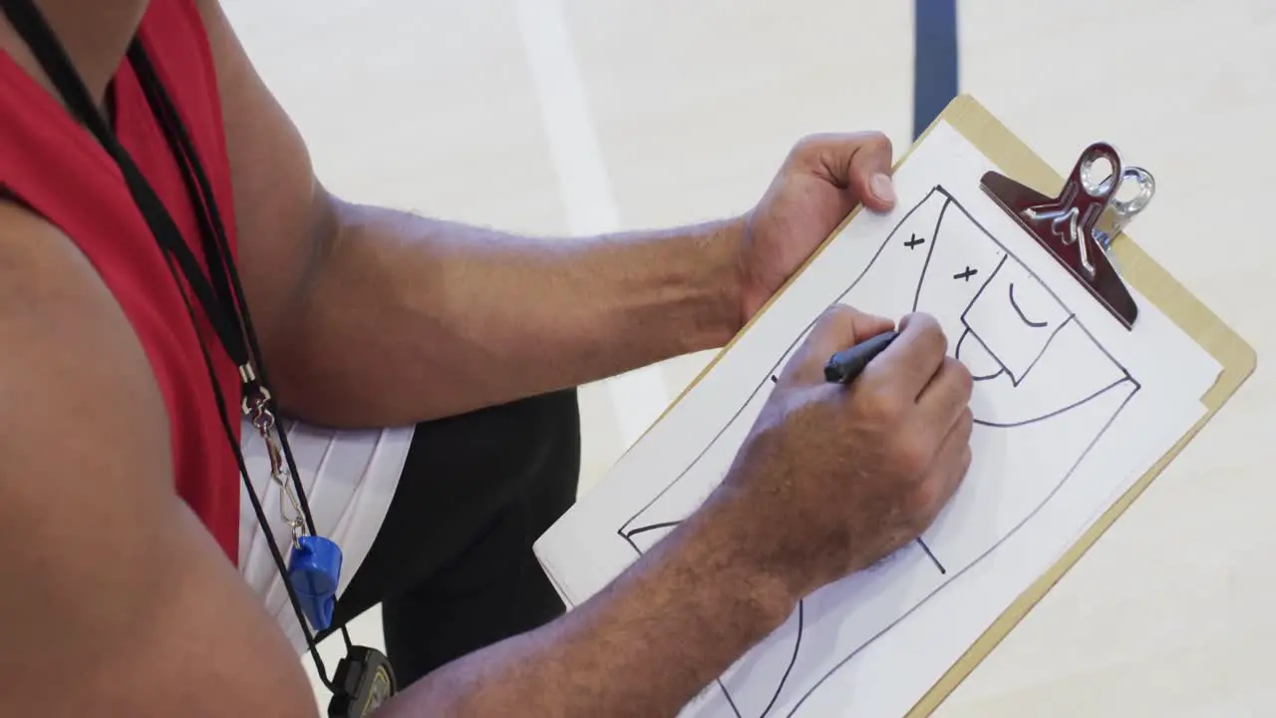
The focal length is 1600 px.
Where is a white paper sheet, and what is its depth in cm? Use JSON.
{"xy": [1021, 446], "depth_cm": 78.0}
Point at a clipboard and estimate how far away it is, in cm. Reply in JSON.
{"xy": [1104, 273], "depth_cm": 77.7}
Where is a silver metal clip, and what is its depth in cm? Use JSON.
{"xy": [277, 464], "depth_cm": 84.7}
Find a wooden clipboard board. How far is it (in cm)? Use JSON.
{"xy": [1130, 273], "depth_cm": 77.5}
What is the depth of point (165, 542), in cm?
63.0
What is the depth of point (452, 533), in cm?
91.7
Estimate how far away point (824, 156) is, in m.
0.87
